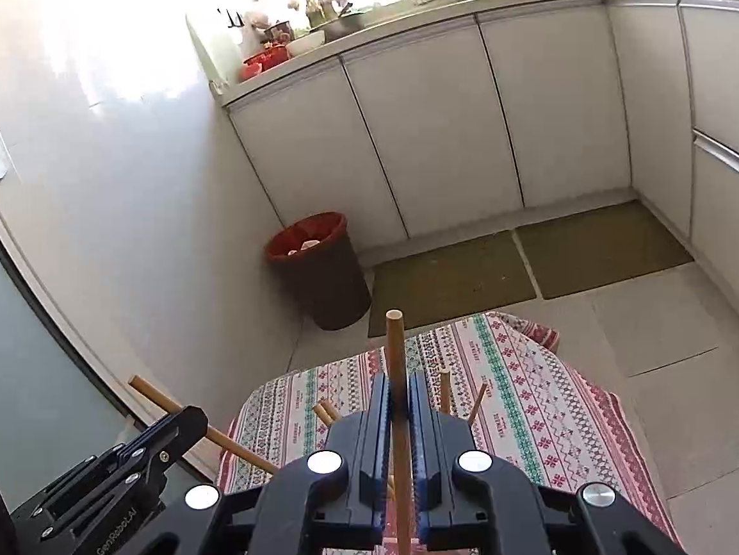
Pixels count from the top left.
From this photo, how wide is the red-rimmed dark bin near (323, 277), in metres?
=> 0.233 metres
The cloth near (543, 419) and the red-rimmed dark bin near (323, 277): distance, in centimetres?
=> 77.9 centimetres
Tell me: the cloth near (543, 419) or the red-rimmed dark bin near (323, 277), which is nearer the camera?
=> the cloth
